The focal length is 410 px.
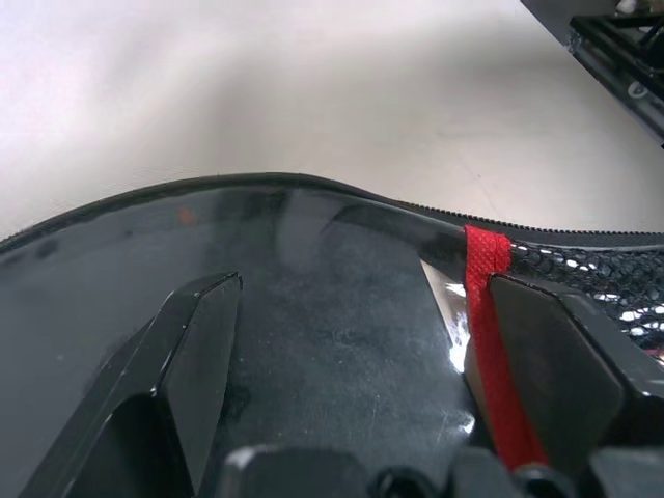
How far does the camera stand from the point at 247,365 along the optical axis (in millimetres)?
102

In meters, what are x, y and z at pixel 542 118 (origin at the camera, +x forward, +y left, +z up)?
(0.193, -0.101, 0.064)

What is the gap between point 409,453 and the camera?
0.294 ft

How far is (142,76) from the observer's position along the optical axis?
220 millimetres

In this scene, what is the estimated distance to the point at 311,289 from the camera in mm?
117

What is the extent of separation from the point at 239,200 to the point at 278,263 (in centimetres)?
2.7

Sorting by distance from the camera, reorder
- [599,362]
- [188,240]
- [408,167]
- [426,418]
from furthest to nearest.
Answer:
1. [408,167]
2. [188,240]
3. [426,418]
4. [599,362]

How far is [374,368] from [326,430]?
0.019 m

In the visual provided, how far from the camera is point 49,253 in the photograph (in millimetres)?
123

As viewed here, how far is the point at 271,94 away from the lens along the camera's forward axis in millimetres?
213

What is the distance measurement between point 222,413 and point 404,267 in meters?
0.062

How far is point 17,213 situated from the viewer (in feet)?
0.510

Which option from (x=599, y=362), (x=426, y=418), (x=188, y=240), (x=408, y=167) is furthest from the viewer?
(x=408, y=167)

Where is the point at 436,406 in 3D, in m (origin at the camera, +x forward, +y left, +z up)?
(0.097, -0.025, -0.037)

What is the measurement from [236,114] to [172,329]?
0.519 ft

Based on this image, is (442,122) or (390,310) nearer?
(390,310)

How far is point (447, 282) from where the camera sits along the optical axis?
0.125 m

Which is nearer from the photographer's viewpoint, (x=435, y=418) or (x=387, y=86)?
(x=435, y=418)

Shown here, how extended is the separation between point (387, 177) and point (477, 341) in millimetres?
87

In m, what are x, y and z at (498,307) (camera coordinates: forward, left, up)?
(0.096, -0.040, -0.013)

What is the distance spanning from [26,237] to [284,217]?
0.265ft

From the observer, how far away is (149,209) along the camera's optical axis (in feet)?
0.433

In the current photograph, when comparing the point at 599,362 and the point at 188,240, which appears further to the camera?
the point at 188,240
